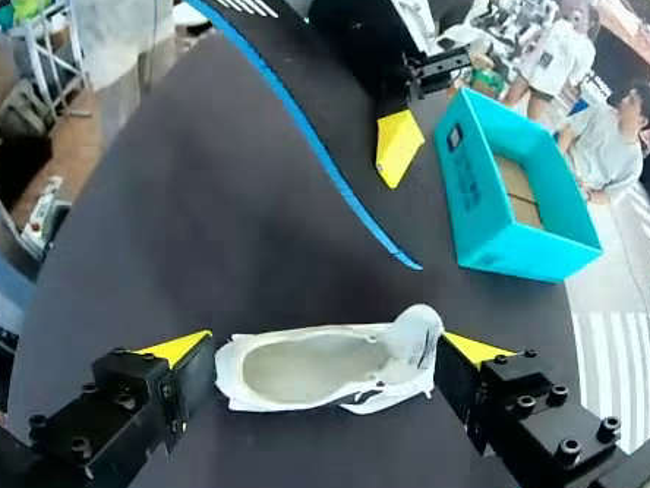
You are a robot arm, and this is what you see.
1. How far away from the viewer does pixel column 309, row 345 sit (millimetres)?
299
2. What's the range from the camera to pixel column 248, row 43 (millimetres)?
98
3. Compute the depth of pixel column 524, row 9 in camera coordinates. Use millimetres.
2593
